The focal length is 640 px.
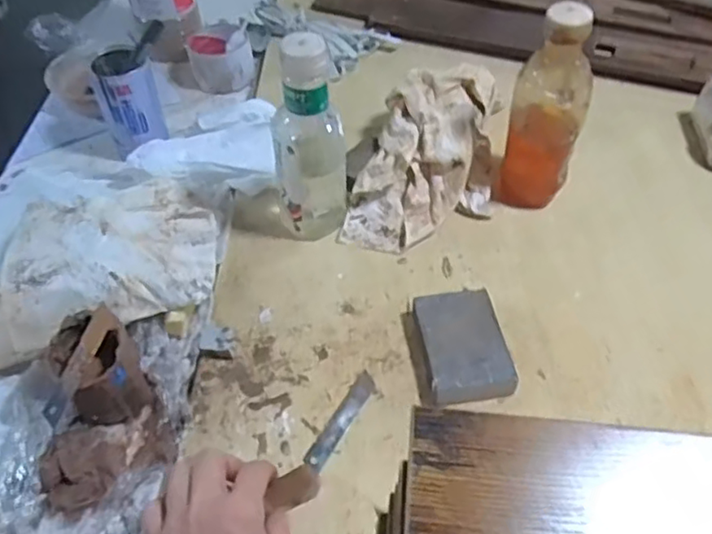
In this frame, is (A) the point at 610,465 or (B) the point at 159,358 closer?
(A) the point at 610,465

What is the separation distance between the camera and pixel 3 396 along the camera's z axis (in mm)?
544

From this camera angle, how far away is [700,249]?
0.654m

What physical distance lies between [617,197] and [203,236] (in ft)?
1.450

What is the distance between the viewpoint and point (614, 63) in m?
0.854

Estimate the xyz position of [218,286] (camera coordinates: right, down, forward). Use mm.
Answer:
(-133, 19, 617)

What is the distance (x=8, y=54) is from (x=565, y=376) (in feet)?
4.806

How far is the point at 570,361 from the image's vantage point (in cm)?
56.5

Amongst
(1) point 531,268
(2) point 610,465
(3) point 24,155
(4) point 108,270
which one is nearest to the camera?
(2) point 610,465

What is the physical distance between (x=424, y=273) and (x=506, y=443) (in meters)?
0.353

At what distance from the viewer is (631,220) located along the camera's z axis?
26.86 inches

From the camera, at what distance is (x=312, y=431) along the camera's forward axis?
0.521m

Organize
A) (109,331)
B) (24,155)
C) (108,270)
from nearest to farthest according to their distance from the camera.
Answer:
(109,331), (108,270), (24,155)

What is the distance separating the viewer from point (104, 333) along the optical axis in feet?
1.644

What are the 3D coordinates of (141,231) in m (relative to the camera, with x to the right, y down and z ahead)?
(-0.202, -0.033, 0.600)

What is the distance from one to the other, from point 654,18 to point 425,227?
51.4 centimetres

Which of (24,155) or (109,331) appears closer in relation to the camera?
(109,331)

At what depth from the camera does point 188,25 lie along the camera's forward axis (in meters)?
0.891

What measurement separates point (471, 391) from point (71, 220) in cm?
40.1

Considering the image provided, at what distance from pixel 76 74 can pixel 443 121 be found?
492 millimetres

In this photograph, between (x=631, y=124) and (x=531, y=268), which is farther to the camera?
(x=631, y=124)

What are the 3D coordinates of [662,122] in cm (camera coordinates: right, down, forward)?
(38.0, -17.9, 79.5)

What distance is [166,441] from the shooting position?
0.518m
